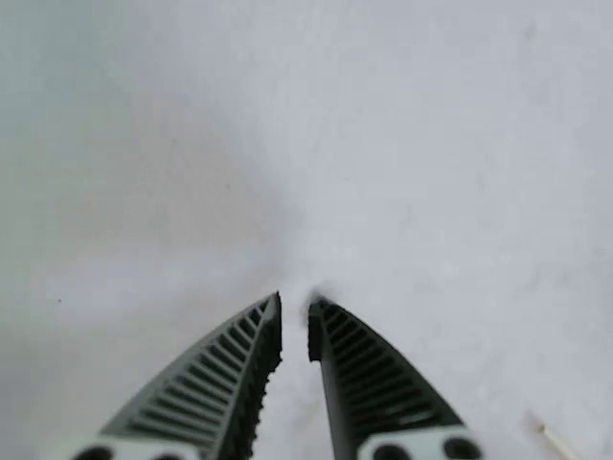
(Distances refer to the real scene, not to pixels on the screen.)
As the crow flies, point (279, 416) to point (589, 93) is fifteen centimetres.
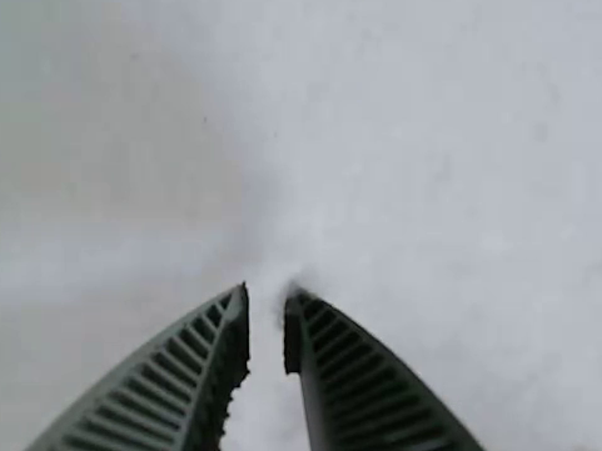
As the crow flies, point (389, 385) to point (491, 234) is seven centimetres.
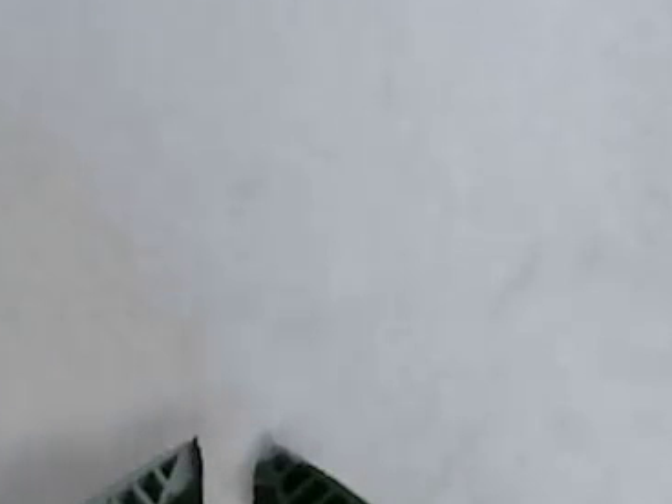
As the crow flies, point (378, 238) to point (90, 316) is five centimetres.
